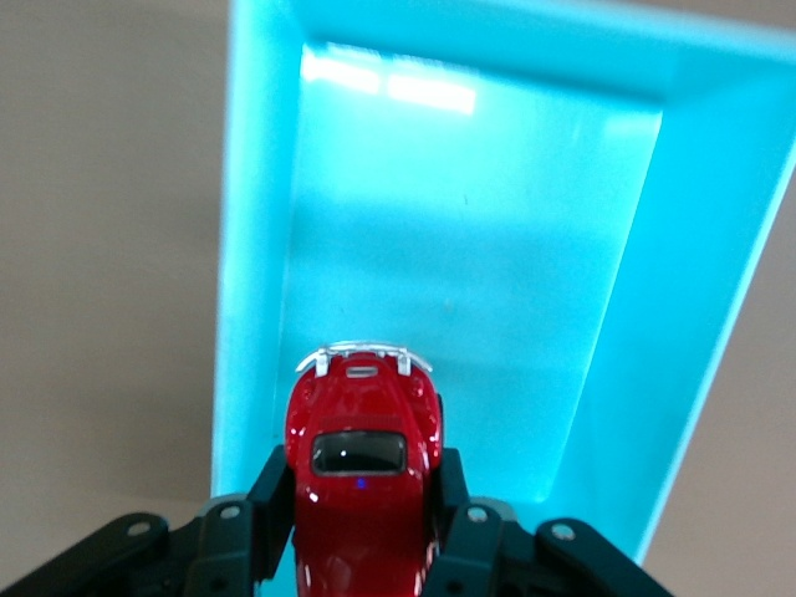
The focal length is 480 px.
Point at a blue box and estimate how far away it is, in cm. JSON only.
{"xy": [529, 192], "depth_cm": 30.6}
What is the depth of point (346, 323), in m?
0.327
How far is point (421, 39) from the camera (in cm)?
24.9
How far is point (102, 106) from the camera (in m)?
0.281
